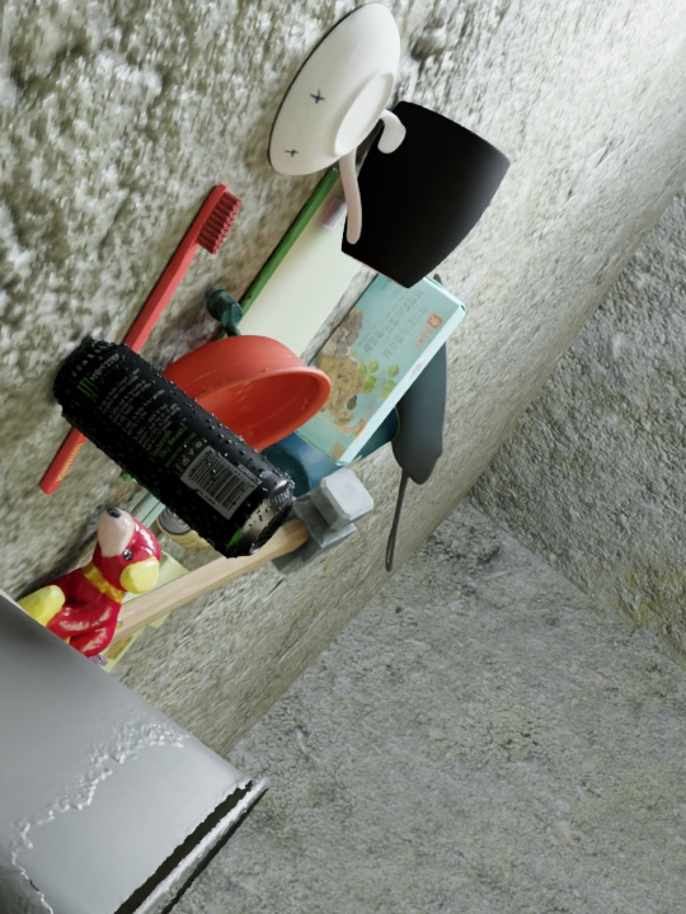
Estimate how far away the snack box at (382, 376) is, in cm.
101.7
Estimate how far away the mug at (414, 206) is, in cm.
74.5
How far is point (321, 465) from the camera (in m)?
1.072
